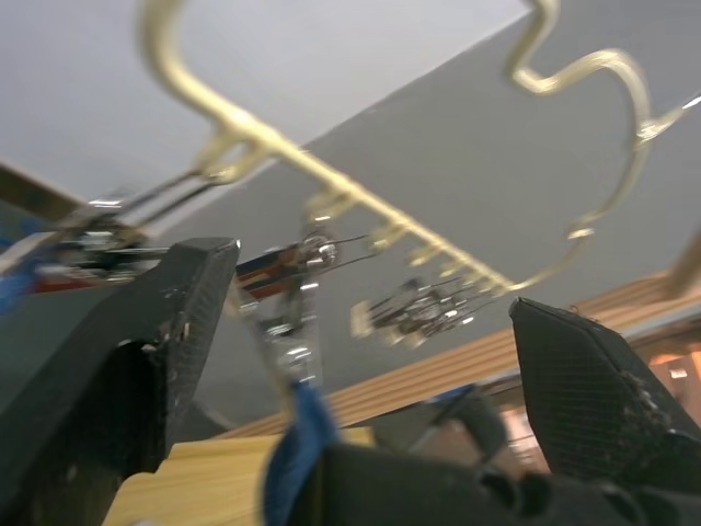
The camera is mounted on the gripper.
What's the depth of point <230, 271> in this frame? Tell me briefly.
Relative to the camera, point <230, 271> sits at a depth of 9.8 cm.
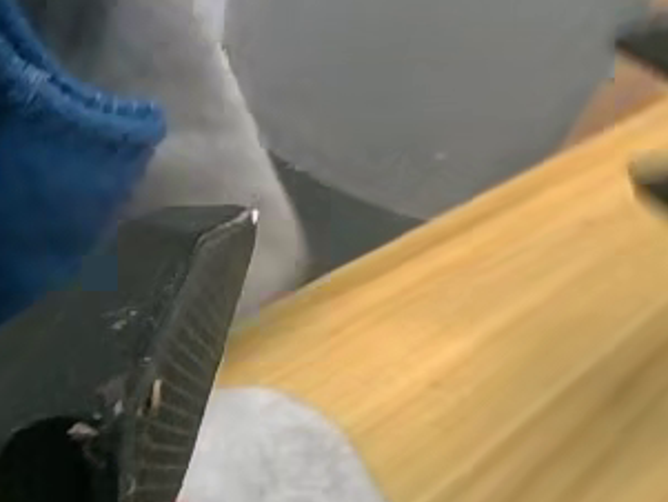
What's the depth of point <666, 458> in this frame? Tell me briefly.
Relative to the camera, point <666, 458> sits at a depth of 32.7 cm.
